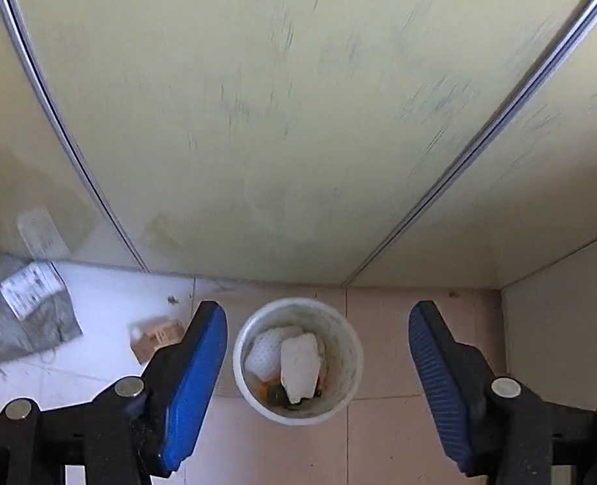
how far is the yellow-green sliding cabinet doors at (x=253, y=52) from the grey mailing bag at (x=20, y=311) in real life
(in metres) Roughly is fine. About 0.63 m, straight-line.
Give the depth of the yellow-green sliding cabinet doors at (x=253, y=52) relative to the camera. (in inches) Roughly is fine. About 9 in.
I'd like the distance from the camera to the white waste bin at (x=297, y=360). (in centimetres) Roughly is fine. About 61 cm from the camera.
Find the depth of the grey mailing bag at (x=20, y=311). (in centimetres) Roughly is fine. About 57 cm.
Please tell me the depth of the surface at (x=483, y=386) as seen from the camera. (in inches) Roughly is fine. Around 3 in.
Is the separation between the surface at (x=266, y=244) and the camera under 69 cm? Yes.
